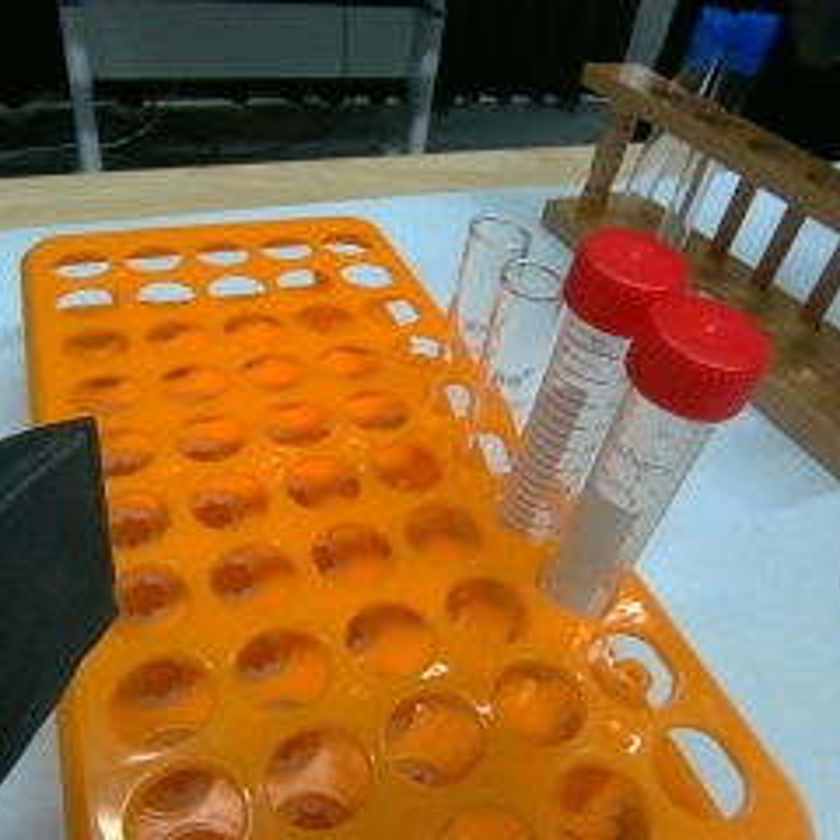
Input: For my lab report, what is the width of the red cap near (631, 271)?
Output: Probably around 17 mm.
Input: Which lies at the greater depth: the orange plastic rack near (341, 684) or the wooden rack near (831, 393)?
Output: The wooden rack, I'd say.
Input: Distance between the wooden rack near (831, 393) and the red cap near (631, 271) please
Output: My estimate is 216 mm.
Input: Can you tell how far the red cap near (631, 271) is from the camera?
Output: Its depth is about 135 mm.
